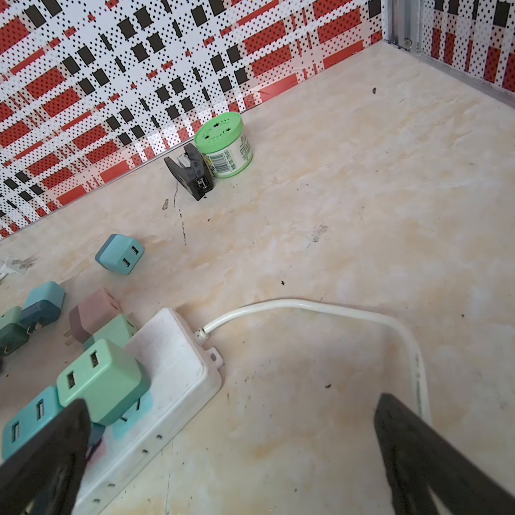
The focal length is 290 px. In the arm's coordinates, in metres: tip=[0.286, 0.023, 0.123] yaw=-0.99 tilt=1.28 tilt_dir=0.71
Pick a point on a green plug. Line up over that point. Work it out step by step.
Green plug: pixel (101, 379)
Going straight down, the gripper lands at: (303, 477)
Gap right in the picture ≈ -0.104 m
Gap up in the picture ≈ 0.044 m
Picture right, in the arm's axes = (cos(yaw), sin(yaw)) = (cos(-0.99), sin(-0.99)) = (0.549, -0.836)
Picture up, in the arm's axes = (-sin(yaw), cos(yaw)) = (0.836, 0.549)
Move = gap right × picture right + gap up × picture up = -0.104 × (0.549, -0.836) + 0.044 × (0.836, 0.549) = (-0.020, 0.111) m
Target = tip + move = (0.286, 0.023) + (-0.020, 0.111) = (0.266, 0.134) m
Length of the move = √((-0.020)² + 0.111²) = 0.113 m
Already lined up (within 0.02 m)? 0.113 ≥ 0.02, so no
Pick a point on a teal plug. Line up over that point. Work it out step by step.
Teal plug: pixel (25, 421)
Going straight down, the gripper lands at: (303, 477)
Gap right in the picture ≈ -0.154 m
Gap up in the picture ≈ 0.027 m
Picture right, in the arm's axes = (cos(yaw), sin(yaw)) = (cos(-0.99), sin(-0.99)) = (0.549, -0.836)
Picture up, in the arm's axes = (-sin(yaw), cos(yaw)) = (0.836, 0.549)
Move = gap right × picture right + gap up × picture up = -0.154 × (0.549, -0.836) + 0.027 × (0.836, 0.549) = (-0.062, 0.144) m
Target = tip + move = (0.286, 0.023) + (-0.062, 0.144) = (0.224, 0.167) m
Length of the move = √((-0.062)² + 0.144²) = 0.157 m
Already lined up (within 0.02 m)? 0.157 ≥ 0.02, so no
